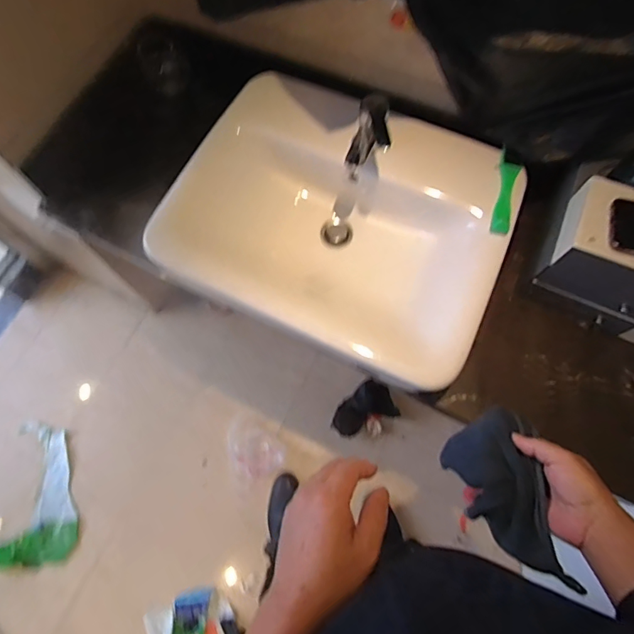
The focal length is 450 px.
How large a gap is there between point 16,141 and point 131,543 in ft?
3.83

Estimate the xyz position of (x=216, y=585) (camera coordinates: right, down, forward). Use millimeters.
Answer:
(-287, 733, 1356)

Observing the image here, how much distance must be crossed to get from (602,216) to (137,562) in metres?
1.44

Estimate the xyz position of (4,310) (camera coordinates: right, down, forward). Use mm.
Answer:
(-1188, -30, 1648)

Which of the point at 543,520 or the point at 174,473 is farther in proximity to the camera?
the point at 174,473

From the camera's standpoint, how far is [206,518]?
139.5 cm

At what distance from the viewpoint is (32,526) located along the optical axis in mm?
1403

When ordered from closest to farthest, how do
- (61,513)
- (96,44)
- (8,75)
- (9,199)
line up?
(8,75) → (96,44) → (9,199) → (61,513)

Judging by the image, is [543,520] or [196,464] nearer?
[543,520]

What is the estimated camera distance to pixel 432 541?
138.9 centimetres

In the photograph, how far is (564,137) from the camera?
0.72 metres

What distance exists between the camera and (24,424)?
4.964 feet

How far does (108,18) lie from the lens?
81.1cm

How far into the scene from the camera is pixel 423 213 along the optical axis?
0.80 metres

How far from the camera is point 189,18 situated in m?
0.93

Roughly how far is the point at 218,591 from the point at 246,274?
100.0 centimetres

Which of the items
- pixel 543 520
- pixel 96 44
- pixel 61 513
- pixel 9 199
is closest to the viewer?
pixel 543 520

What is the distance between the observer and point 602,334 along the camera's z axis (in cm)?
78.9

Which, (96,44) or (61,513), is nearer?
(96,44)

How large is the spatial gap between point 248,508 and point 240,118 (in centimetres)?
107.8

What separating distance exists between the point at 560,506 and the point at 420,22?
2.054 ft

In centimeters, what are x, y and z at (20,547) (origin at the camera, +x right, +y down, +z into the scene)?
(-88.3, 67.0, 138.5)

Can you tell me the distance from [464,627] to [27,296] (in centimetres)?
181.8
